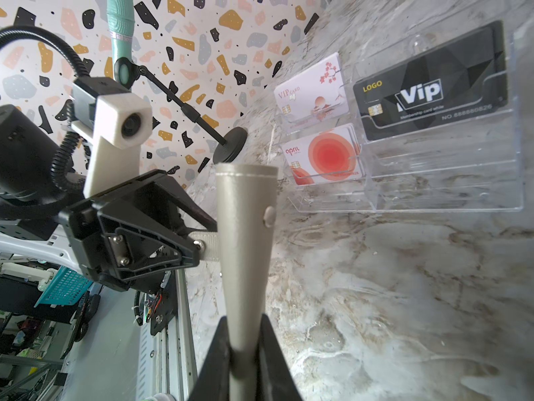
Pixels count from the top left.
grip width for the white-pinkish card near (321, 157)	5.5cm
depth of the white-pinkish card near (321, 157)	25.8cm
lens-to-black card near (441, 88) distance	17.3cm
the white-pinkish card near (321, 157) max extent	8.4cm
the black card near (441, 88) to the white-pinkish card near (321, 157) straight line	11.2cm
